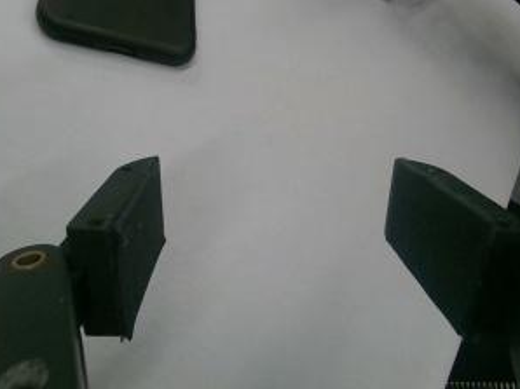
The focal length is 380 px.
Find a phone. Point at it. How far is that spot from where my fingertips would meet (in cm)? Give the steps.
Where the fingertips would meet: at (271, 186), depth ≈ 11.2 cm
Phone: at (121, 11), depth ≈ 19.2 cm
Ahead = object depth - fingertip depth = 19.2 - 11.2 = 8.0 cm
Right of the fingertips ≈ -6.9 cm
Down from the fingertips ≈ -8.8 cm
Straight-line distance = √(ahead² + right² + down²) = √(8.0² + (-6.9)² + (-8.8)²) = 13.7 cm
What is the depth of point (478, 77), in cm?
33.2
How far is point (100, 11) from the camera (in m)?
0.187
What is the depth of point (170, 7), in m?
0.207
